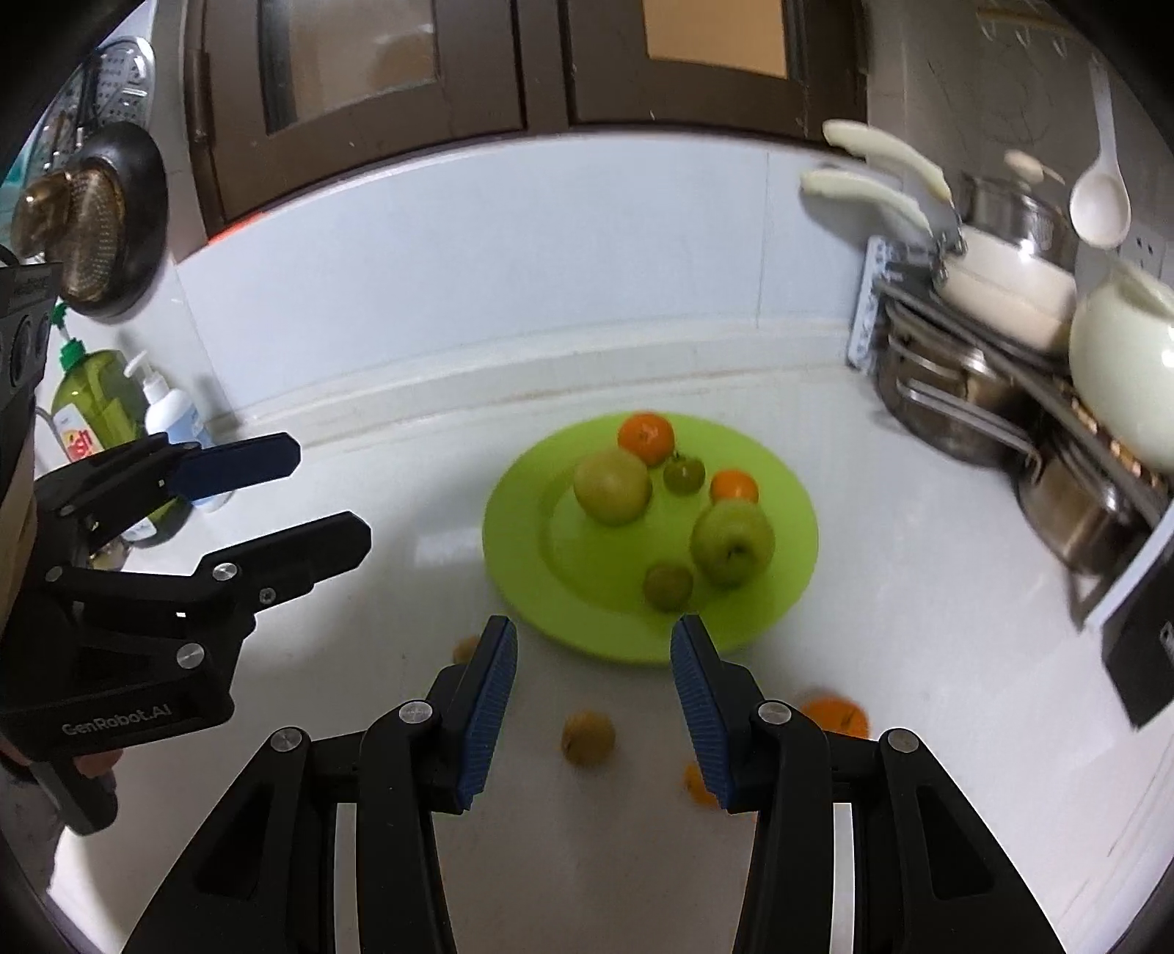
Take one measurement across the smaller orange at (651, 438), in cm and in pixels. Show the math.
Physical size ~ 4.1 cm
Edge pixels: (626, 420), (671, 453)
Size in the image = sqrt((671 - 626)**2 + (453 - 420)**2) = 56 px
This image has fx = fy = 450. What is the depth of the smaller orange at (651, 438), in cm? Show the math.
Depth = focal length * physical size / size in the image = 450 * 4.1 / 56 = 32.9 cm
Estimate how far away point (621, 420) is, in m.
0.37
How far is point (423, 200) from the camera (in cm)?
30.3
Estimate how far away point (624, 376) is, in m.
0.45
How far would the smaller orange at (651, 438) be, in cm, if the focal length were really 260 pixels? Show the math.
Depth = focal length * physical size / size in the image = 260 * 4.1 / 56 = 19.0 cm
